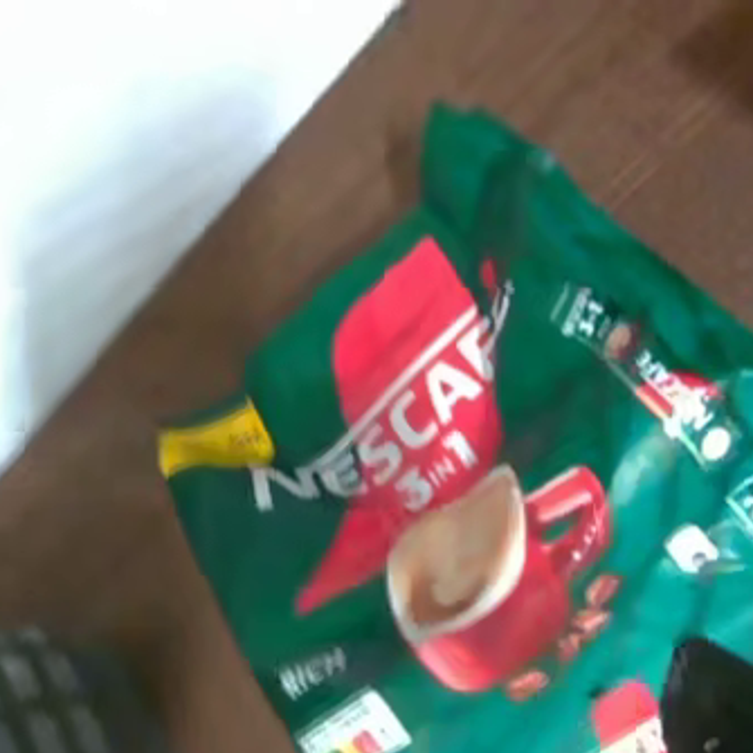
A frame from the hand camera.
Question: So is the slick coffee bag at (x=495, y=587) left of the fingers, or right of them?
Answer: right

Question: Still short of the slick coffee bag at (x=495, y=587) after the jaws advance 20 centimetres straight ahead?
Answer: No.

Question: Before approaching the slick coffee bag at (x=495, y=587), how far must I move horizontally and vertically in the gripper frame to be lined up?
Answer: Right 5.0 centimetres, down 5.4 centimetres.

